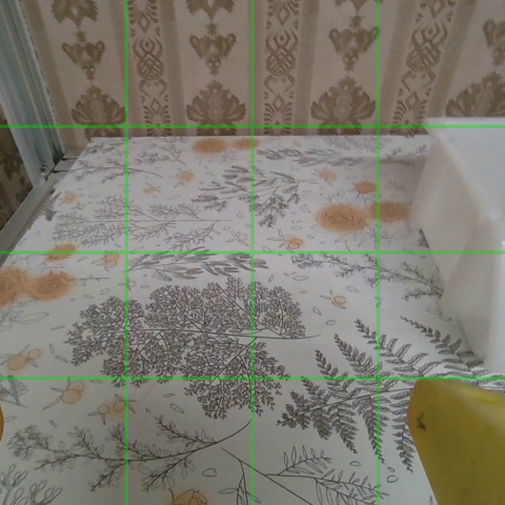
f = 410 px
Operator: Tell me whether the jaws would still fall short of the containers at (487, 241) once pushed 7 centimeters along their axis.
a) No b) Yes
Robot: b
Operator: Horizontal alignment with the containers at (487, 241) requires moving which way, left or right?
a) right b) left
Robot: a
